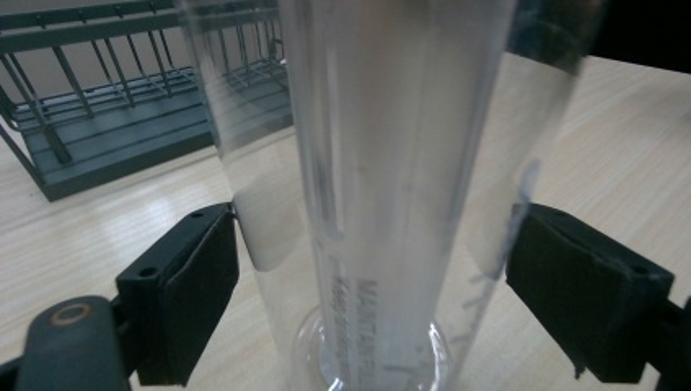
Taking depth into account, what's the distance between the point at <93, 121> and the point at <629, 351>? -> roughly 14.0 in
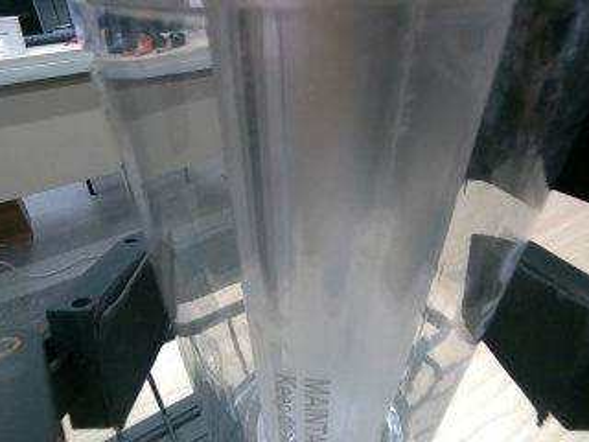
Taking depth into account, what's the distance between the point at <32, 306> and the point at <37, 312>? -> roughly 1.7 in
